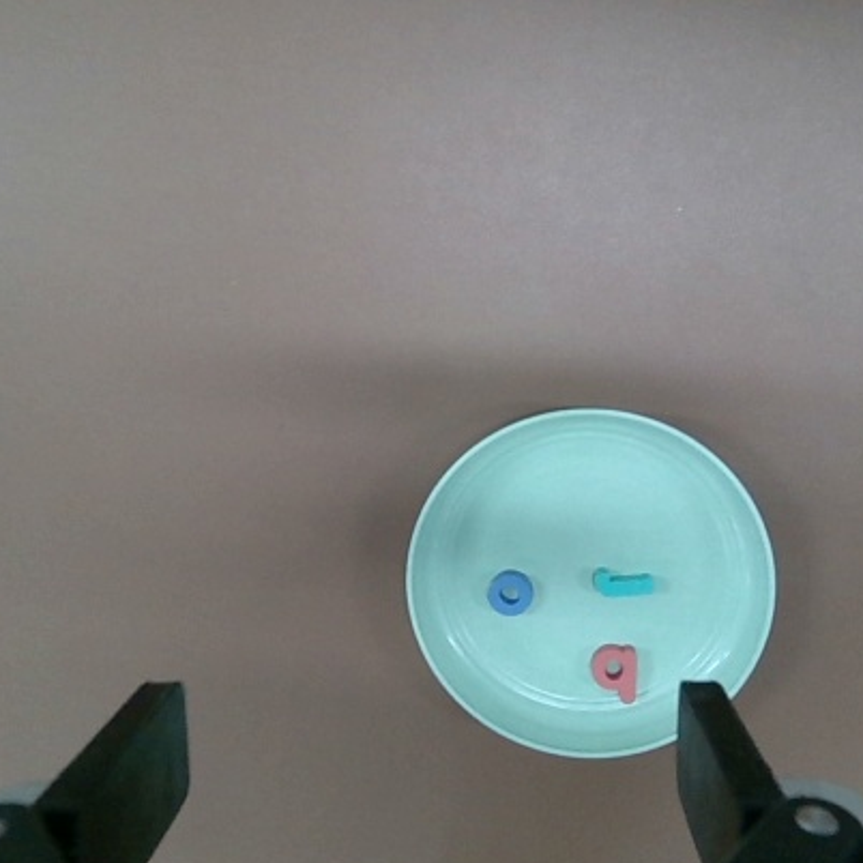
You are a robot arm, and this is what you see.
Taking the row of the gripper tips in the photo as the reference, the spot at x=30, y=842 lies below it.
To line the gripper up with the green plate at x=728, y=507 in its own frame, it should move 0.140 metres to the right and 0.029 metres down.
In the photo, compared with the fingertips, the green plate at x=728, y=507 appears higher.
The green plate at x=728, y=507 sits 0.318 metres from the gripper's fingertips.
